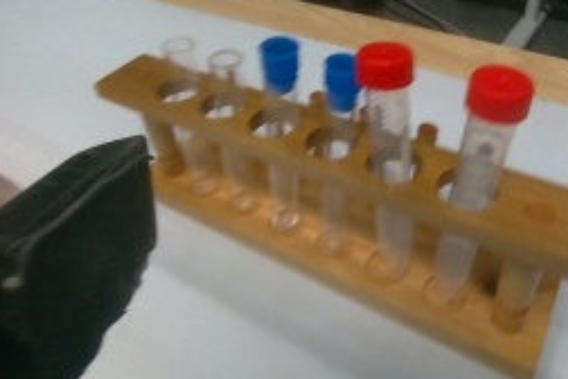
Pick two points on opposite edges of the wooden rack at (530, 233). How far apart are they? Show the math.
True size ≈ 24.8 cm
Edge pixels: (103, 81), (558, 289)
Apparent size = √((558 - 103)² + (289 - 81)²) = 500 px
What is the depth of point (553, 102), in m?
0.36
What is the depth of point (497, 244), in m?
0.17
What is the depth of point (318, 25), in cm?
51.5
